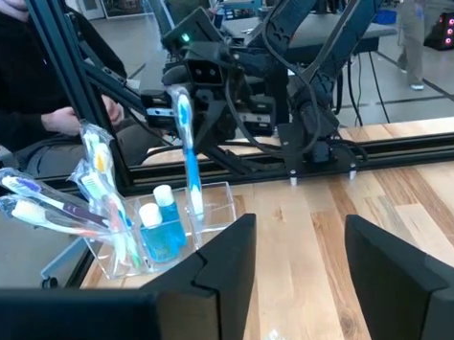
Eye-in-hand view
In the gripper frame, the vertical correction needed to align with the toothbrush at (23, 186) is 2.5 inches down.
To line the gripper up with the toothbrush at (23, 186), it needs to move 10.2 inches to the left.
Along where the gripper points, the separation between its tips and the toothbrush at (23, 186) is 7.4 inches.
